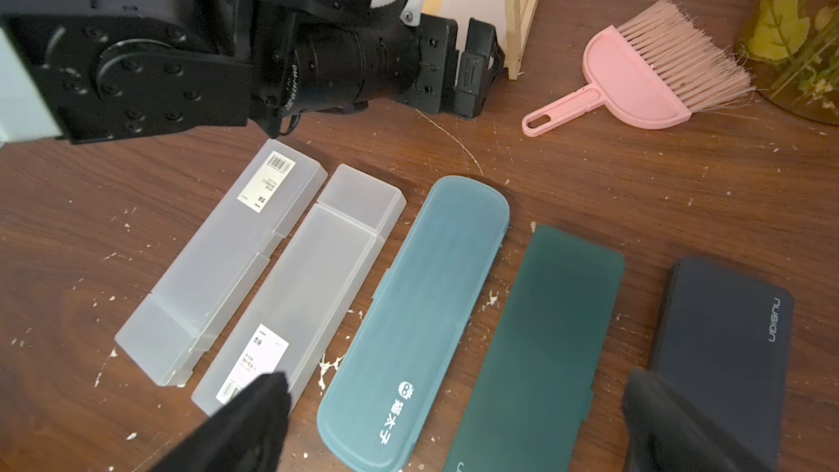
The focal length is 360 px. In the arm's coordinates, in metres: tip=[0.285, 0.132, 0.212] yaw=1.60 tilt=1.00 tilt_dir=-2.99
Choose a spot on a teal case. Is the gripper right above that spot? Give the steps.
Teal case: pixel (384, 388)
Spot straight below the gripper: (493, 408)
Offset right in the picture ≈ -0.081 m
Offset up in the picture ≈ 0.012 m
Picture right, in the arm's axes = (cos(yaw), sin(yaw)) = (cos(1.60), sin(1.60)) = (-0.029, 1.000)
Picture up, in the arm's axes = (-sin(yaw), cos(yaw)) = (-1.000, -0.029)
Move = offset right · picture right + offset up · picture up = -0.081 · (-0.029, 1.000) + 0.012 · (-1.000, -0.029) = (-0.010, -0.081) m
New position = tip + move = (0.285, 0.132) + (-0.010, -0.081) = (0.275, 0.051) m
Length of the move = √((-0.010)² + (-0.081)²) = 0.082 m
Lined up (within 0.02 m)? 0.082 ≥ 0.02, so no
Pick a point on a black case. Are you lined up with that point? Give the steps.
Black case: pixel (725, 325)
Spot straight below the gripper: (493, 408)
Offset right in the picture ≈ 0.155 m
Offset up in the picture ≈ 0.046 m
Picture right, in the arm's axes = (cos(yaw), sin(yaw)) = (cos(1.60), sin(1.60)) = (-0.029, 1.000)
Picture up, in the arm's axes = (-sin(yaw), cos(yaw)) = (-1.000, -0.029)
Move = offset right · picture right + offset up · picture up = 0.155 · (-0.029, 1.000) + 0.046 · (-1.000, -0.029) = (-0.050, 0.154) m
New position = tip + move = (0.285, 0.132) + (-0.050, 0.154) = (0.235, 0.286) m
Length of the move = √((-0.050)² + 0.154²) = 0.162 m
Lined up (within 0.02 m)? 0.162 ≥ 0.02, so no
